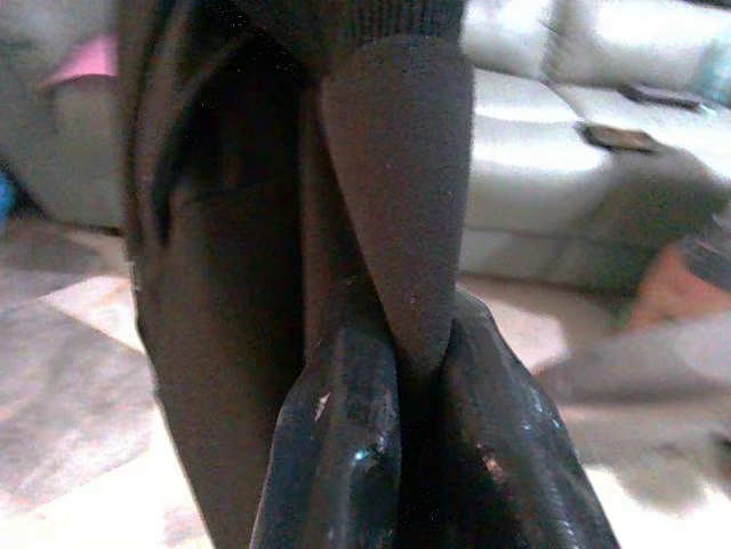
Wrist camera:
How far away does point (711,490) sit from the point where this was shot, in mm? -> about 874 mm
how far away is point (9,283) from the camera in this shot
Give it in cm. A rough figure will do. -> about 95 cm
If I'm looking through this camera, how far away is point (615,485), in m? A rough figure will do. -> about 0.86 m
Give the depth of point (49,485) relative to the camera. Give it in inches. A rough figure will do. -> about 29 in
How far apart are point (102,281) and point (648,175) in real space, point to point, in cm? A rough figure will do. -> about 117 cm
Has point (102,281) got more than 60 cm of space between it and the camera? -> yes
